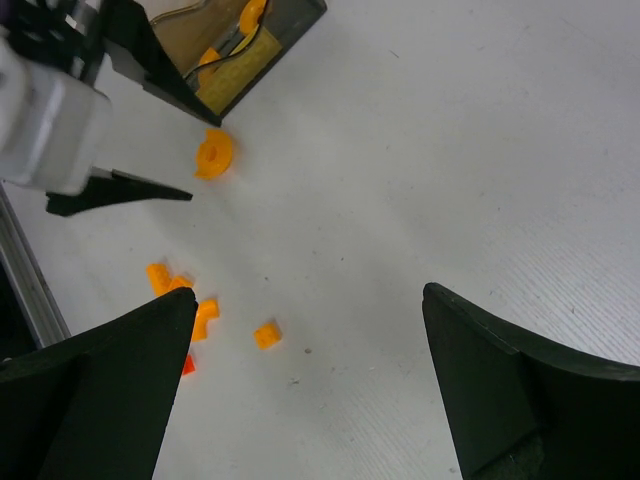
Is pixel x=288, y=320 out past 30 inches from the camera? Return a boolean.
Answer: False
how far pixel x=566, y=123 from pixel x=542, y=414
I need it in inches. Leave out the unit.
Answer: 10.4
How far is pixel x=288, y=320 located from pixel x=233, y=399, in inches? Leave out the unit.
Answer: 3.3
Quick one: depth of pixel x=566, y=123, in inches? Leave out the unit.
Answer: 10.6
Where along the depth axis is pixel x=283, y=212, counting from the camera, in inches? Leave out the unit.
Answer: 13.5
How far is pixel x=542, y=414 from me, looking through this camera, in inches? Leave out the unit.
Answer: 2.7
